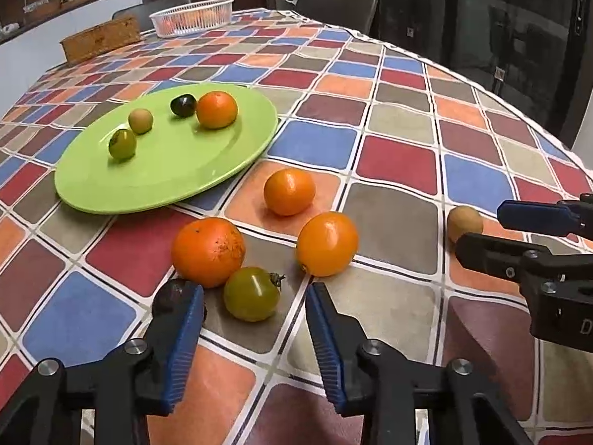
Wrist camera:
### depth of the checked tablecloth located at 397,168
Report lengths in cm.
Maybe 22.8 cm.

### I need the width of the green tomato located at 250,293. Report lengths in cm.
My estimate is 2.7 cm.

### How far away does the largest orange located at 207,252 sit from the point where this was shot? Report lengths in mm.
Around 150 mm.

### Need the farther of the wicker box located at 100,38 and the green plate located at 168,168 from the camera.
The wicker box is further.

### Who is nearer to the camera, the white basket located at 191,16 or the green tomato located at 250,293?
the green tomato

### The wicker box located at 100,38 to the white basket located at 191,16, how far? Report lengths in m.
Approximately 0.309 m.

